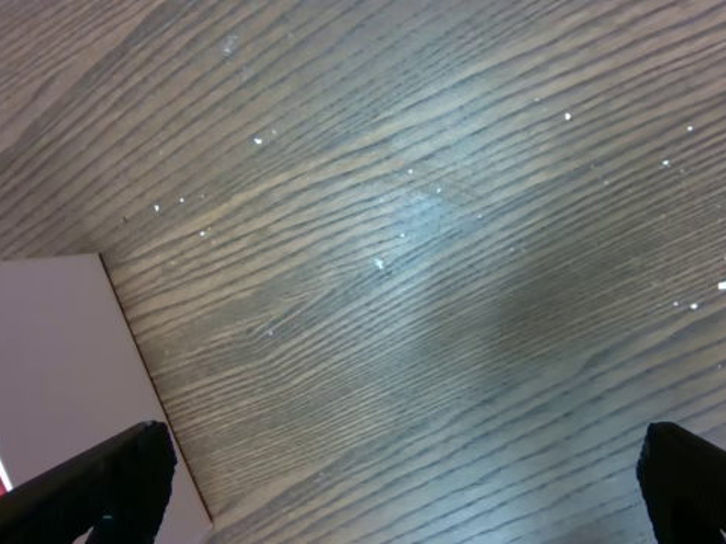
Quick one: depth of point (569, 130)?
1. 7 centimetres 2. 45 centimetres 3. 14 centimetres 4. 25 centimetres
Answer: 4
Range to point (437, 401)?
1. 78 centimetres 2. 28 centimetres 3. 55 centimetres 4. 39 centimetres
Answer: 2
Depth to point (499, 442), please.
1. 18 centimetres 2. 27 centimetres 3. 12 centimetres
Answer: 2
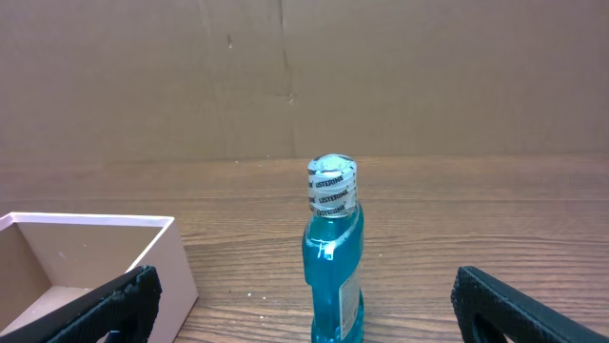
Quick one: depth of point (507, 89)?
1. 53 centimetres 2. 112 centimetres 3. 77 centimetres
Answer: 1
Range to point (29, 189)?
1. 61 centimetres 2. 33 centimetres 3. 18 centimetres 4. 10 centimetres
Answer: 1
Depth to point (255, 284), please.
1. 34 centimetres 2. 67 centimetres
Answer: 1
